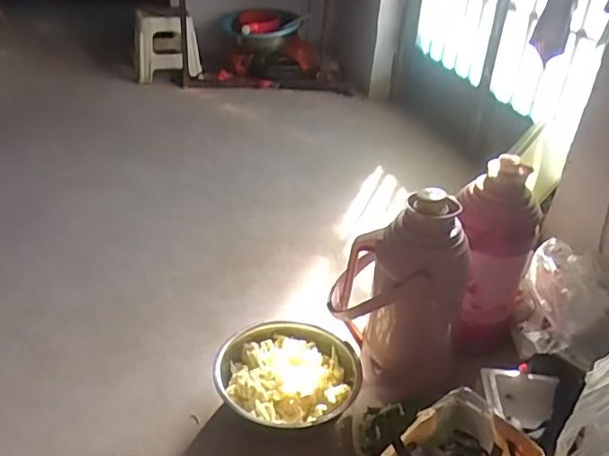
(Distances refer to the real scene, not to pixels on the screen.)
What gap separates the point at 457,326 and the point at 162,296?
0.581 m

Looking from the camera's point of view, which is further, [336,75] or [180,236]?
[336,75]

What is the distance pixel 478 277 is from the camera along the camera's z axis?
0.983 metres

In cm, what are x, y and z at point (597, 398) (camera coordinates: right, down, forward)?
(39.7, 23.2, 74.2)

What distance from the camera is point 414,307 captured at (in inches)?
32.66

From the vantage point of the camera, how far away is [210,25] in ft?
8.218

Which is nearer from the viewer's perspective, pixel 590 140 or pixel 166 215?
pixel 590 140

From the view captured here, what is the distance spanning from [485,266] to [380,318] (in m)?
0.208

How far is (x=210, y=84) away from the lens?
2225 millimetres

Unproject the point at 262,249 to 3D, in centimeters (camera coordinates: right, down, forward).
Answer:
(-10.3, 5.3, 133.7)

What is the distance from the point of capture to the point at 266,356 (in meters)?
0.951

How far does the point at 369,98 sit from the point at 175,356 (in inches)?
56.29

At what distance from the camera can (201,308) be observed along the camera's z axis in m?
1.123

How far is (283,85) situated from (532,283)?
1.511m

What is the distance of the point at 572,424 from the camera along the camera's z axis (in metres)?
0.738

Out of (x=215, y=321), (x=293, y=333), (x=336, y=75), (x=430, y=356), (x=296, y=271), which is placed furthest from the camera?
(x=336, y=75)

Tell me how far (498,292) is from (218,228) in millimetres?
709

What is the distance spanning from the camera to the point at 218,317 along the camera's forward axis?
112.8cm

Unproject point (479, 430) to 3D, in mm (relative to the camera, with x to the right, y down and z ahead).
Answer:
(233, 270, 731)

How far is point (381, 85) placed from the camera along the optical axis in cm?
216.4

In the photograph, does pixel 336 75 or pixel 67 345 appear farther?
pixel 336 75

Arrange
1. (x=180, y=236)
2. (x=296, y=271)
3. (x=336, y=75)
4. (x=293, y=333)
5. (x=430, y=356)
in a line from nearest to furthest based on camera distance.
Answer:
(x=430, y=356), (x=293, y=333), (x=296, y=271), (x=180, y=236), (x=336, y=75)

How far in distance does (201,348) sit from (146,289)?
175 mm
